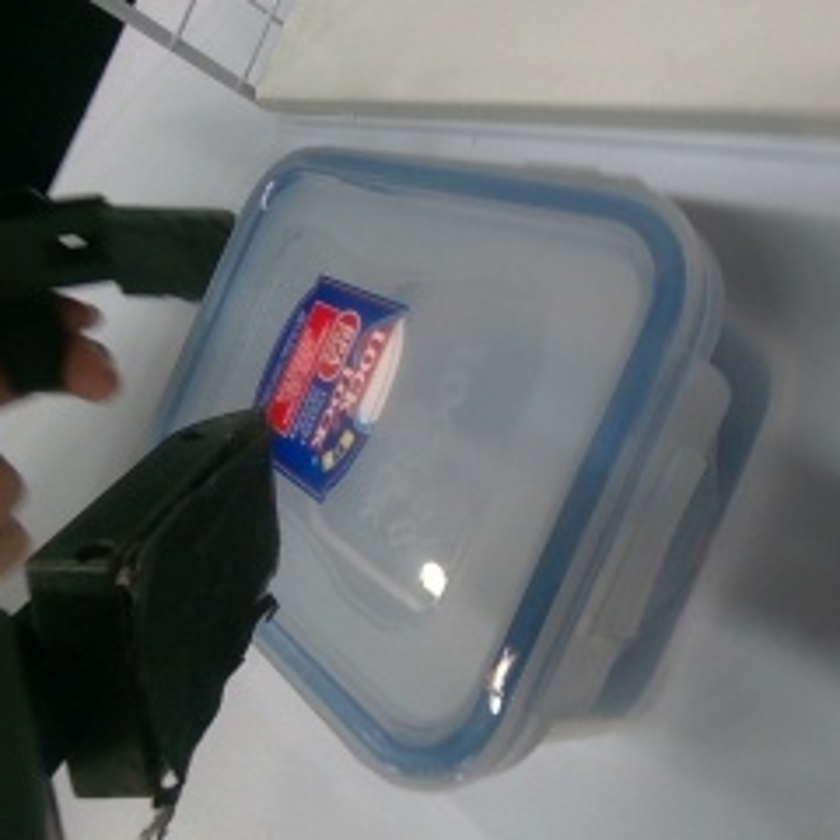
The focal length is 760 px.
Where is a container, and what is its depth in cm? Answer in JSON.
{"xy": [460, 313], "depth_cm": 12.1}
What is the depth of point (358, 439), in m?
0.13
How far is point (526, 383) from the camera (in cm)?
10.9
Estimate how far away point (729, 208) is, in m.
0.15
